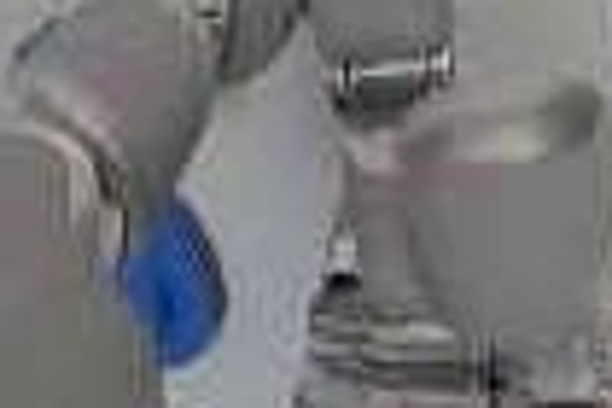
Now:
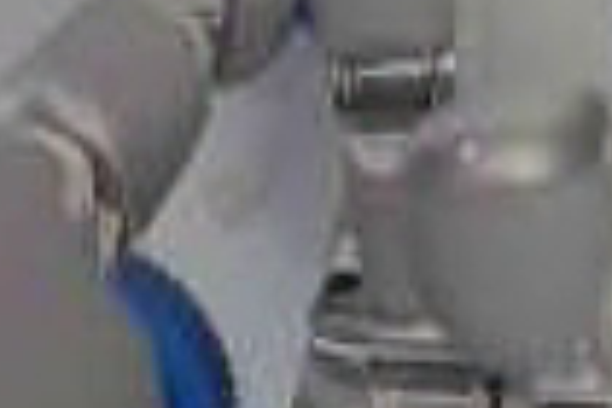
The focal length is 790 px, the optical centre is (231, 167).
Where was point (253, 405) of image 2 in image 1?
[241, 299]
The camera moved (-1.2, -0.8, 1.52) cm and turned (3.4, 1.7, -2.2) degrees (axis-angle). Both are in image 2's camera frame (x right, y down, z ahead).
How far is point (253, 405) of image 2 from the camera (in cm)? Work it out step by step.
In image 1: (241, 299)
Lens distortion: too large to triangulate
Estimated depth ≈ 21.9 cm
